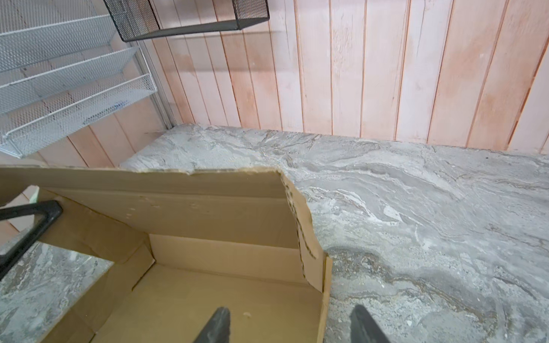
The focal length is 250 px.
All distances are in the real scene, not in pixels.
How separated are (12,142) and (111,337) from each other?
0.396m

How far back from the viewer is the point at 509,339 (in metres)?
0.243

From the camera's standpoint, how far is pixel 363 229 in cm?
38.3

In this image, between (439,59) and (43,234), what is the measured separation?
2.044ft

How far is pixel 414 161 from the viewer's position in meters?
0.485

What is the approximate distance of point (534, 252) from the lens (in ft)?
0.997

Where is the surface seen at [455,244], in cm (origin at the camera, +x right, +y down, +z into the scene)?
(25.1, 9.4, 33.4)

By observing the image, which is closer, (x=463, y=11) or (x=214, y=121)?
(x=463, y=11)

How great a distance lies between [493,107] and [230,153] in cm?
55.7

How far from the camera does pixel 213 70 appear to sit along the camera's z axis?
708mm

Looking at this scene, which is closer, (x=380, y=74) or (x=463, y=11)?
(x=463, y=11)

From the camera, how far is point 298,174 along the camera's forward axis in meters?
0.523

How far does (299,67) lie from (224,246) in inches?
16.79

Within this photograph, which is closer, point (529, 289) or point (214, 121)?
point (529, 289)

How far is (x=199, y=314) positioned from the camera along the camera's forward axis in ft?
1.038

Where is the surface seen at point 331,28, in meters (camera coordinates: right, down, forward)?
(0.117, -0.274, 0.513)

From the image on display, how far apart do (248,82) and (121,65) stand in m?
0.341

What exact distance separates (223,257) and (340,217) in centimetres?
19.4

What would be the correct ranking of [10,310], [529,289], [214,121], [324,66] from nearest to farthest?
[529,289] < [10,310] < [324,66] < [214,121]

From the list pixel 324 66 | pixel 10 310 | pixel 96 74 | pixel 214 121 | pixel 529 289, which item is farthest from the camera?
pixel 214 121

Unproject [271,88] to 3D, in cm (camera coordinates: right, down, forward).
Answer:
(-0.7, -19.7, 65.0)

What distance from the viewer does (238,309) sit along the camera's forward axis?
31.3 centimetres

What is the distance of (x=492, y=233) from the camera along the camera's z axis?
33.5 cm
